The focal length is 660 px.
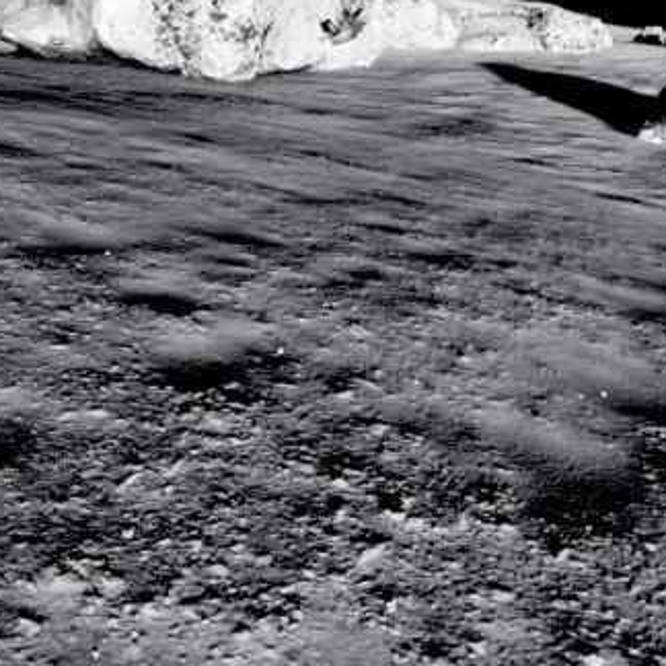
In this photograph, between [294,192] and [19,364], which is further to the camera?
[294,192]

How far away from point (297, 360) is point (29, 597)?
2381 millimetres

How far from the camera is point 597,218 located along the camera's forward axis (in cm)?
1190

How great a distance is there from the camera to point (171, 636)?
2417 mm

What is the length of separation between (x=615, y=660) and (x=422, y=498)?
96cm

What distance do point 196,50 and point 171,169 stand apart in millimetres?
16896

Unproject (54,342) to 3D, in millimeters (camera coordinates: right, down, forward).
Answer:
(-1716, 51, 3924)

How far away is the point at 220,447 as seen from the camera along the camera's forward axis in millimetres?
3434

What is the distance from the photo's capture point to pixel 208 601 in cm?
259

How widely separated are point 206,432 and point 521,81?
32.2 meters

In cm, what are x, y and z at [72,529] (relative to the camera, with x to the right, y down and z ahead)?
(-105, 77, 270)

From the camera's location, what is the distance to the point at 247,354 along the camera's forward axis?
440 centimetres

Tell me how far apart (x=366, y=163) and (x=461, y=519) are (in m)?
10.0

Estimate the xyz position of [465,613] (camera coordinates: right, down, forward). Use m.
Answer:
(0.49, 1.07, 2.90)

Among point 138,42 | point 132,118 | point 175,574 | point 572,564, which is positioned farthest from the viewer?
point 138,42

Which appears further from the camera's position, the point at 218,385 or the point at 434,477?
the point at 218,385

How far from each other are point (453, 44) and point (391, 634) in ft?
141

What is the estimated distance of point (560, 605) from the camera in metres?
3.09

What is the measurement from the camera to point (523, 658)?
278cm

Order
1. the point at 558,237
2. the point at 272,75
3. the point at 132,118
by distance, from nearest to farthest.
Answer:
the point at 558,237 → the point at 132,118 → the point at 272,75

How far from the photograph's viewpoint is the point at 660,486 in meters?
4.19

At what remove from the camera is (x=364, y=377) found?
4.51 meters

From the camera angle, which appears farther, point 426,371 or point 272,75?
point 272,75
